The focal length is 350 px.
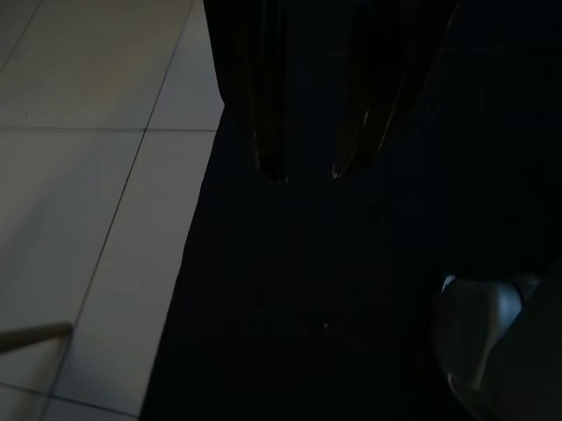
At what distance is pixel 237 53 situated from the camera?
0.208 ft

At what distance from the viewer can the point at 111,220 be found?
0.824 m

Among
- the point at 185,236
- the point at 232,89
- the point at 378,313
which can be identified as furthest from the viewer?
the point at 185,236

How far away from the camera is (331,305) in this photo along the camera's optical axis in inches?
22.16

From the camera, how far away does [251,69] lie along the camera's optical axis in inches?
2.57

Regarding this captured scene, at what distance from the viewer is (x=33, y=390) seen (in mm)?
688

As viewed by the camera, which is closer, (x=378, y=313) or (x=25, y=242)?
(x=378, y=313)

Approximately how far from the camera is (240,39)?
2.42 inches

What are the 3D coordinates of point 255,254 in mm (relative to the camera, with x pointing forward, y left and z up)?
(629, 40, -71)

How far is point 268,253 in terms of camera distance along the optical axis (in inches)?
24.52

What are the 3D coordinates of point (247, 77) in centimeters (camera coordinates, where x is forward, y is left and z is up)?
(6.7, 0.6, 2.6)

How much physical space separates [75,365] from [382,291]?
615mm

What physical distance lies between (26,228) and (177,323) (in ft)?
1.747

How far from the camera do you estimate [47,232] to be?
0.846m

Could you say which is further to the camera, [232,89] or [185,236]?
[185,236]

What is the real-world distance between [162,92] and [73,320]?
24.68 inches

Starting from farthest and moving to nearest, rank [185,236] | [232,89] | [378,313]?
[185,236] > [378,313] > [232,89]

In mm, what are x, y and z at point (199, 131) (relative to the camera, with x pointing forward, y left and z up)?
(892, 198, 216)

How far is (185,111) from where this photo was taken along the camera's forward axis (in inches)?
36.54

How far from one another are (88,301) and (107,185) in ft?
0.944

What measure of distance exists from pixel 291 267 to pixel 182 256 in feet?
0.734

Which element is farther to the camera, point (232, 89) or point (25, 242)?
point (25, 242)

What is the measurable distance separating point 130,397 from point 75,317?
22.6 cm
